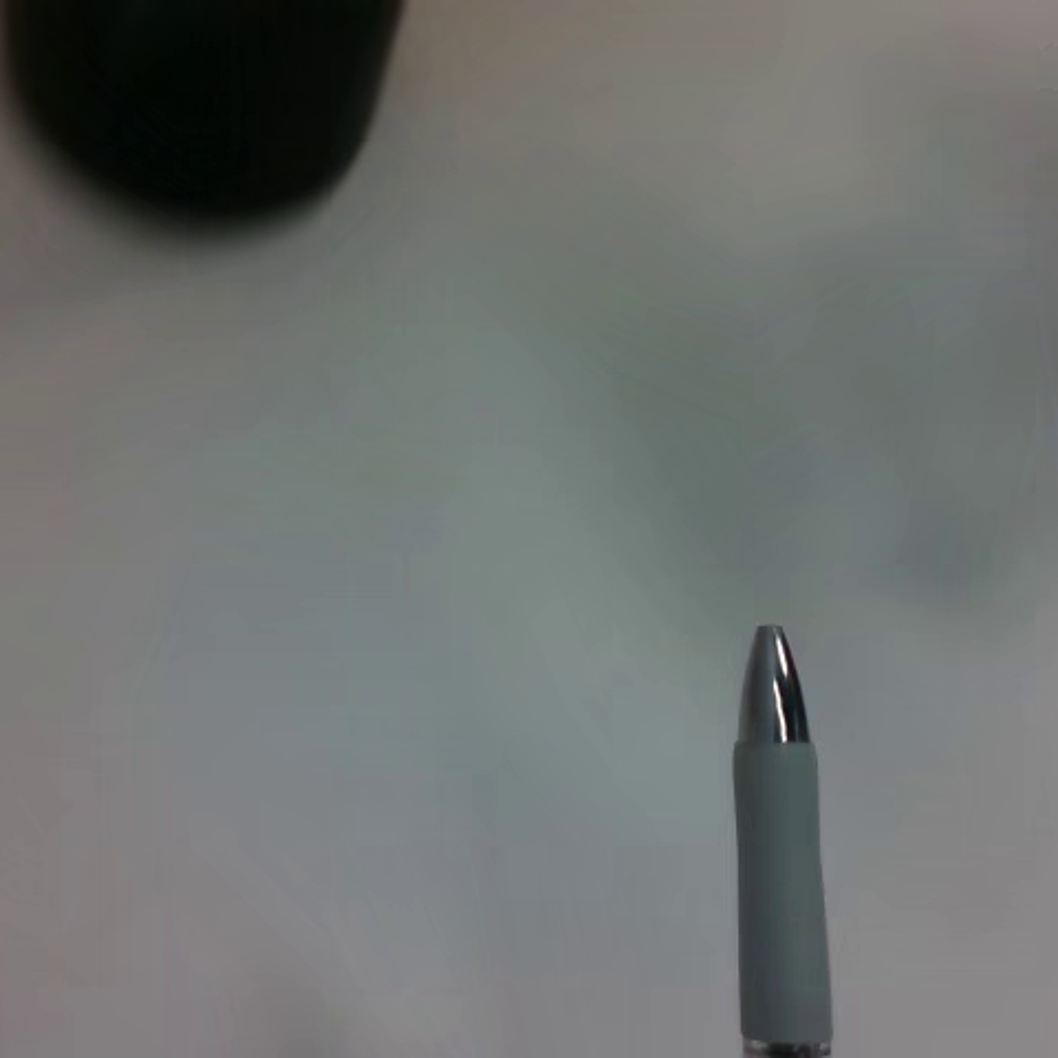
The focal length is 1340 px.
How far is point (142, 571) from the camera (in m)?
0.258
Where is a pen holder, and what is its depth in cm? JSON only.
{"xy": [197, 100], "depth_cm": 24.4}
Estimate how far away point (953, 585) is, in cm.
30.6
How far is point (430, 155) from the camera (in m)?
0.306
